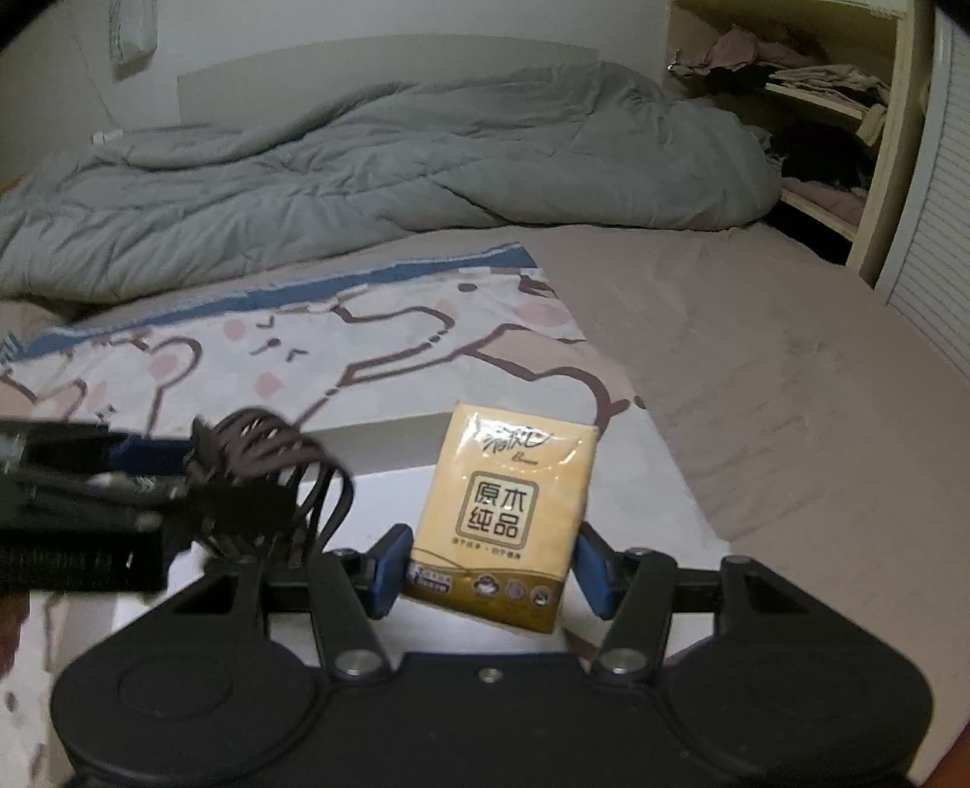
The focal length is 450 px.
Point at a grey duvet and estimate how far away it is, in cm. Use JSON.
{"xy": [150, 211], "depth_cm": 58.1}
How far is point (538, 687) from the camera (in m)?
0.052
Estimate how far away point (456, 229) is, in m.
0.723
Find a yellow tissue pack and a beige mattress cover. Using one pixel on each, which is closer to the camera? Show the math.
Yellow tissue pack: at (507, 499), depth ~ 12.8 cm
Beige mattress cover: at (813, 425), depth ~ 39.8 cm
Comparison: 12.8 < 39.8
Answer: yellow tissue pack
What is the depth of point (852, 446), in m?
0.375
